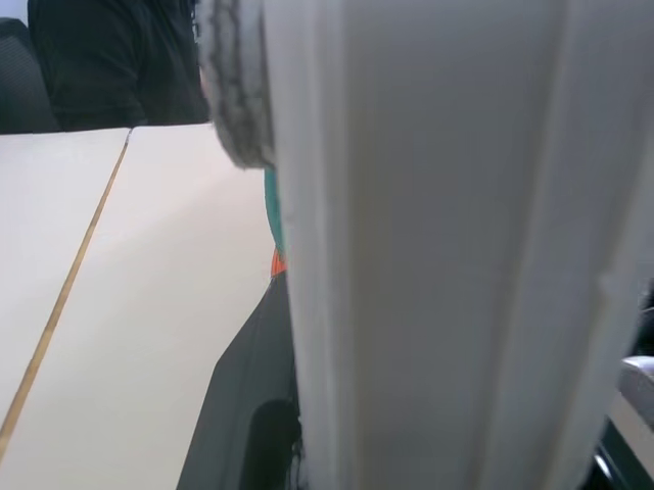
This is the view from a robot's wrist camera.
If I'm looking through this camera, how far away is point (71, 277)? Answer: 32.8 cm
What distance separates point (29, 404) from the camera? Answer: 25.1 cm
Is point (225, 370) farther from the camera than point (345, 69), or is it the other way around? Answer: point (225, 370)
how far away is point (16, 375) from the camera in this shot Answer: 26.3 cm
In this picture, how far from the camera is point (282, 405)? Answer: 6.0 cm
Please tell me the depth of point (498, 67) as seen from the camera. Answer: 4.4 cm
